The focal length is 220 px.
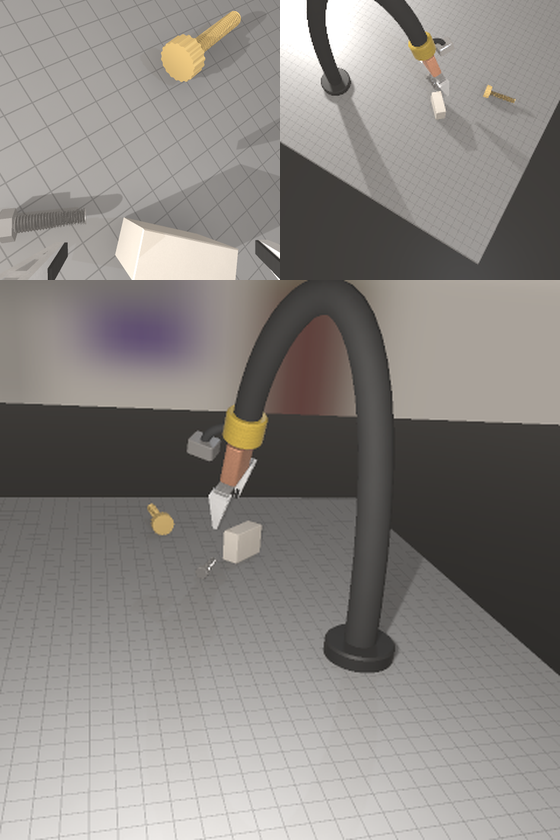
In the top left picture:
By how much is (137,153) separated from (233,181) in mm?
99

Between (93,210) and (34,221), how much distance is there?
0.141 feet

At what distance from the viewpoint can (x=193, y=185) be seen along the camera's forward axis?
0.202 meters

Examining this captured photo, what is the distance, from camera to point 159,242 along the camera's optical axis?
0.429 ft

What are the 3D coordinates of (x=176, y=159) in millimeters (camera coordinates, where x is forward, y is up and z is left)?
(202, -18, -33)

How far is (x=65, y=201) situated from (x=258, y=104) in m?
0.219

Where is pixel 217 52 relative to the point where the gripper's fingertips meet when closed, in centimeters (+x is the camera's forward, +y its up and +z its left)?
(14.5, 14.3, -7.6)

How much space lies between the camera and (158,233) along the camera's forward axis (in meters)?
0.132

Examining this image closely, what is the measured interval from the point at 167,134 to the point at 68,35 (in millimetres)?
126

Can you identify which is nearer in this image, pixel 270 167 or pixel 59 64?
pixel 59 64

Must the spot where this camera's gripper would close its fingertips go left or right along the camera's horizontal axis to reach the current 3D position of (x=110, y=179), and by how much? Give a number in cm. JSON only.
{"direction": "left", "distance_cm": 3.3}

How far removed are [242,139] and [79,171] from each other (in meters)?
0.165

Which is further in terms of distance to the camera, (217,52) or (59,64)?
(217,52)

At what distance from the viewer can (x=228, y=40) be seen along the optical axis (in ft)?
0.826

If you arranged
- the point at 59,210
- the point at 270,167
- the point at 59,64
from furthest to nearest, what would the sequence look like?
the point at 270,167 > the point at 59,64 > the point at 59,210

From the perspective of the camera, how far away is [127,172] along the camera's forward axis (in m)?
0.186

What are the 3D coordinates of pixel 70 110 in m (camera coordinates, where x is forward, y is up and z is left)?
(0.182, 0.025, 0.058)

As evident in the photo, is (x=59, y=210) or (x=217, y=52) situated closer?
(x=59, y=210)

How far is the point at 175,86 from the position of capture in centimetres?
21.7

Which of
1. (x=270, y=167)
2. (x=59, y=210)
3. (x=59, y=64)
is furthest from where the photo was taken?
(x=270, y=167)

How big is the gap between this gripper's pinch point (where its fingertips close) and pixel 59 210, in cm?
9.6

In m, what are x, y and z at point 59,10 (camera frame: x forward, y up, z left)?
(0.197, 0.118, 0.073)

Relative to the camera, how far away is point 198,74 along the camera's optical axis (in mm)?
229

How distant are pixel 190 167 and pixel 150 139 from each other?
0.151ft

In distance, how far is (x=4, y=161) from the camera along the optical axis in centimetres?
15.9

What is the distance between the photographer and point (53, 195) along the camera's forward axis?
6.48 inches
